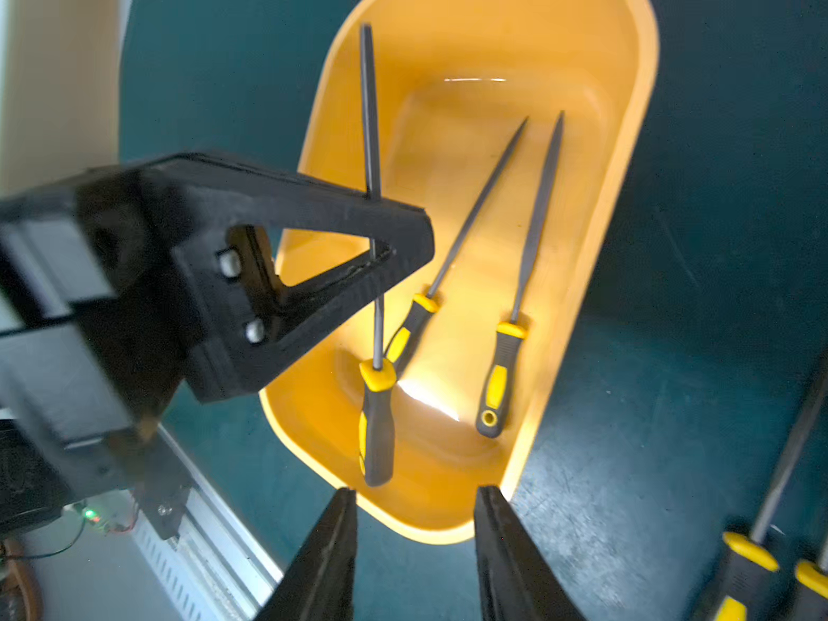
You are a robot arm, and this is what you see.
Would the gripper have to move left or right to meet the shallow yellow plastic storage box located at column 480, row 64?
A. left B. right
B
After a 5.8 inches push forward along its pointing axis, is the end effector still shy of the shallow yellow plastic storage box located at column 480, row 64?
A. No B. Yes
B
